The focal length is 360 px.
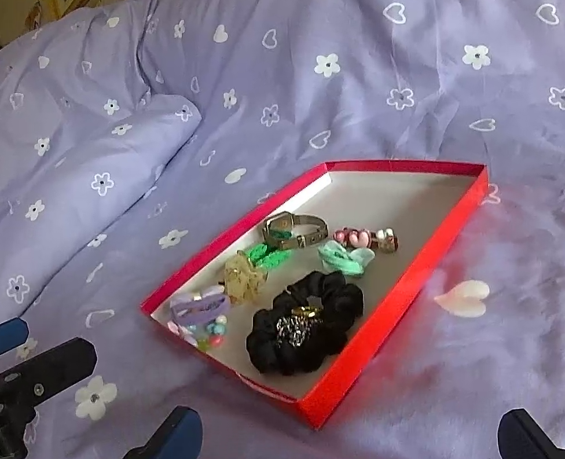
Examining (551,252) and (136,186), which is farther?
(136,186)

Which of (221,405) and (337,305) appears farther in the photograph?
(337,305)

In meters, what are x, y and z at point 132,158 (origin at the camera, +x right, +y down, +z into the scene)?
(-0.302, -0.152, 0.664)

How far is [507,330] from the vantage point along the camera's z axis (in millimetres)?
163

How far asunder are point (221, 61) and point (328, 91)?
27.3cm

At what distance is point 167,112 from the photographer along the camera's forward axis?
0.744 meters

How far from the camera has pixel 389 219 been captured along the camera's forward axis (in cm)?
32.4

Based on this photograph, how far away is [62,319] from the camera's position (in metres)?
0.391

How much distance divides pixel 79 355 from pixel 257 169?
446mm

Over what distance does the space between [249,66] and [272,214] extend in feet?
1.316

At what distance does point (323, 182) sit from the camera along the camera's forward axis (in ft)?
1.472

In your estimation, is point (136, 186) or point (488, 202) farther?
point (136, 186)

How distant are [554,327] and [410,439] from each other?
107 millimetres

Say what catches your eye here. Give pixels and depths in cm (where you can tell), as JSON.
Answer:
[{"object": "red tray", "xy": [386, 308], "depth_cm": 19.1}, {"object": "black scrunchie", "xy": [305, 327], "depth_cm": 21.4}, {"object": "metal bracelet", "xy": [294, 230]}, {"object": "folded purple duvet", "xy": [50, 158]}]

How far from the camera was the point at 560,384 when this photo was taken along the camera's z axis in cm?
12.0

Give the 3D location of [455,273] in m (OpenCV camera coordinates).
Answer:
(0.119, 0.027, 0.224)

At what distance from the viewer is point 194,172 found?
658 mm

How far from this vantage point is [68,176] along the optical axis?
594 millimetres
